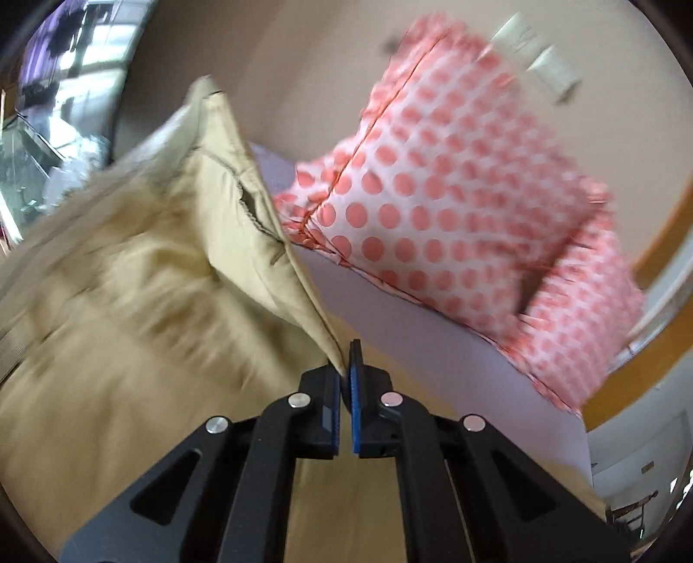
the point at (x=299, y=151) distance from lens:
0.458m
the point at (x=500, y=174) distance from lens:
0.315m
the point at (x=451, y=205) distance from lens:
0.310m
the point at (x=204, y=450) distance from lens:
0.050m
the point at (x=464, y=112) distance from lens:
0.289m
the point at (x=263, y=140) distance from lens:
0.452m
